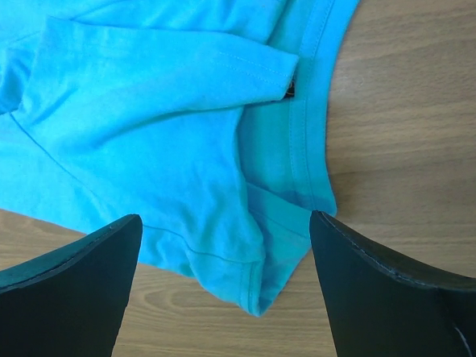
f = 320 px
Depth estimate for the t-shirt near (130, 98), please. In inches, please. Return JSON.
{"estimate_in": 8.1}
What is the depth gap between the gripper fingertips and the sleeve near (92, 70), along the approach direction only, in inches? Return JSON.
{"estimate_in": 4.3}
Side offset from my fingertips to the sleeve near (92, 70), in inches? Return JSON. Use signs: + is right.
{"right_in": -3.5}
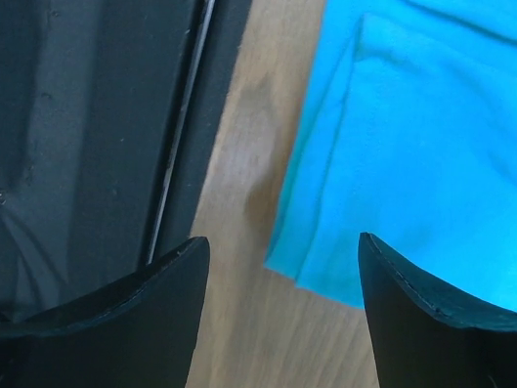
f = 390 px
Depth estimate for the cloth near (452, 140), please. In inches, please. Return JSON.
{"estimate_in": 6.2}
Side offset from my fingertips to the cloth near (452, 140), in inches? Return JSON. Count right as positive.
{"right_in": 2.7}
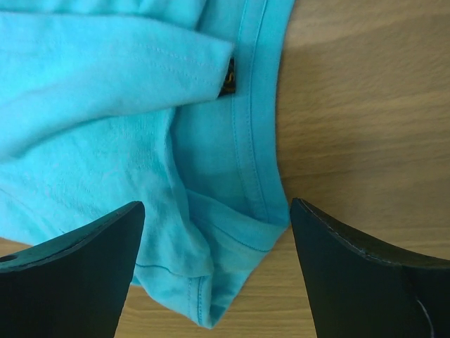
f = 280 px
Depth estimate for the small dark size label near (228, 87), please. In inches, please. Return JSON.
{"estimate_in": 5.4}
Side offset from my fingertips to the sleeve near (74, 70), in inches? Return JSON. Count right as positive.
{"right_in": -2.7}
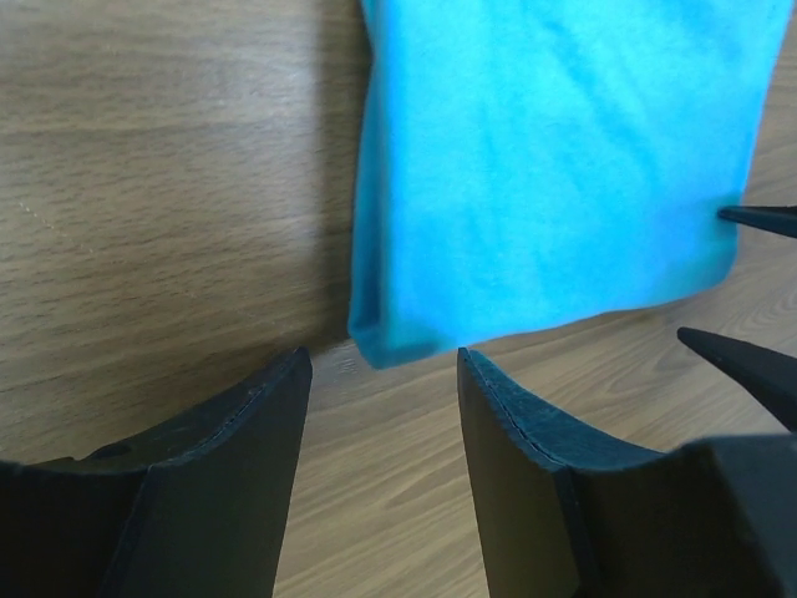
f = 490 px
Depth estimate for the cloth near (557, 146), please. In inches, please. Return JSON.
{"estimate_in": 6.6}
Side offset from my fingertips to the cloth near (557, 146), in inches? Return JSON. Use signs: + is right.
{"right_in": 2.3}
